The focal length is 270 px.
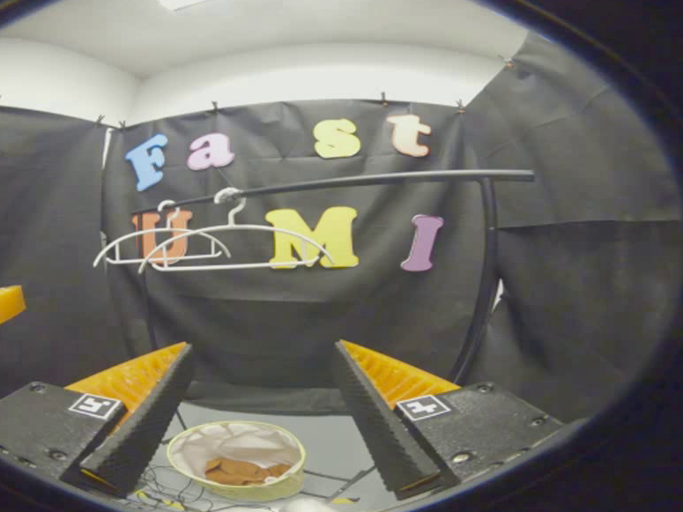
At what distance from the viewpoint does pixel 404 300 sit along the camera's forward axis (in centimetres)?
103.1

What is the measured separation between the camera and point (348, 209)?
38.59 inches

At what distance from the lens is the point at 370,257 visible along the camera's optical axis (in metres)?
1.002

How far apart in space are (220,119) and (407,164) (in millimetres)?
794

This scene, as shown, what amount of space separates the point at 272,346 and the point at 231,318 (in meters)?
0.222

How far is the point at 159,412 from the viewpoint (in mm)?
67

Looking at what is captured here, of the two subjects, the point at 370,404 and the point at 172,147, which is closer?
the point at 370,404

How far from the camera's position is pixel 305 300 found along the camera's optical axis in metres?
1.021

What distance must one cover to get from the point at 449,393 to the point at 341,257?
915 mm

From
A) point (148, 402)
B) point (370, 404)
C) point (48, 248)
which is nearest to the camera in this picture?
point (148, 402)

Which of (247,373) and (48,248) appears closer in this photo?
(48,248)

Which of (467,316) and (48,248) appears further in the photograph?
(467,316)

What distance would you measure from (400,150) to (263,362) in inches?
45.31

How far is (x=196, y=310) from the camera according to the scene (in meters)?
0.988

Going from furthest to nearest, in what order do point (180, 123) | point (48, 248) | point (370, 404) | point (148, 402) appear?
1. point (180, 123)
2. point (48, 248)
3. point (370, 404)
4. point (148, 402)

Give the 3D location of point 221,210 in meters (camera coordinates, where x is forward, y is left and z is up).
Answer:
(0.956, 0.457, 0.210)

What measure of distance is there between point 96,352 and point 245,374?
0.703m

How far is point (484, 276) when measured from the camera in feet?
3.310

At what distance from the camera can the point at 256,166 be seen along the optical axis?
0.950 m

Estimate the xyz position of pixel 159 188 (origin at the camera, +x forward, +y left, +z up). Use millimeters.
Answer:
(914, 748, 352)

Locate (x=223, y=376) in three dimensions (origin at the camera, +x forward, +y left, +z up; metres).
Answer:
(1.026, 0.510, -0.640)

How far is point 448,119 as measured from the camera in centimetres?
93.3

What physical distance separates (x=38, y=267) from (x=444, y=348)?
5.840 feet
